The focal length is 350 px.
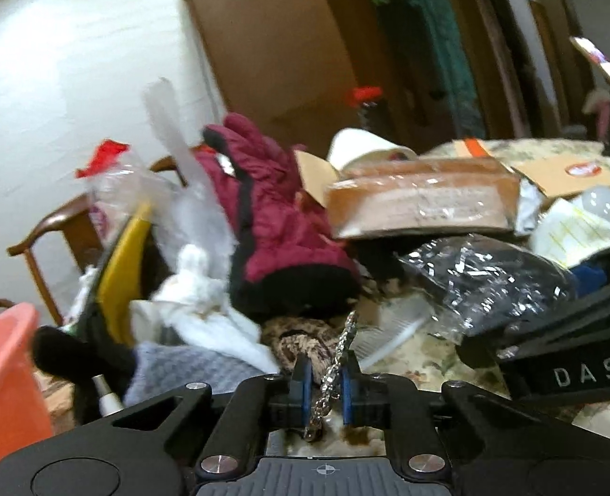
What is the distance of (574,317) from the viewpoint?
8.4 centimetres

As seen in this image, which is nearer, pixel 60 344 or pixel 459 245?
pixel 60 344

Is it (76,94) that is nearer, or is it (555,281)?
(555,281)

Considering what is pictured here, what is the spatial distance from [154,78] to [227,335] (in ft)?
4.802

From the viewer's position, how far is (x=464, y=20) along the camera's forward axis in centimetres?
108.3

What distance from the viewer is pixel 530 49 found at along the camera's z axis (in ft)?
7.302

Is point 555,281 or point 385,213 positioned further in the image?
point 385,213

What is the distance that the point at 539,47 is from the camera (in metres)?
2.317

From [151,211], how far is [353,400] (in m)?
0.174

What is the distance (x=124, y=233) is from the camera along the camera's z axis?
0.696ft

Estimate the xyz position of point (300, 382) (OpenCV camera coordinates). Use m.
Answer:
(-0.002, 0.042, 0.105)

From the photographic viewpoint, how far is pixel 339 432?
0.505ft

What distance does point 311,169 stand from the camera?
31.0 centimetres

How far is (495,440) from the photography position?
0.058 meters

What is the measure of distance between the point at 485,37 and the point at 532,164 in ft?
4.230

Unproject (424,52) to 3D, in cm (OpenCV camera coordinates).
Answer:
(39.1, -67.1, 101.9)

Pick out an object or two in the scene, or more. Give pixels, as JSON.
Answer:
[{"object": "silver beaded chain", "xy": [336, 358]}]
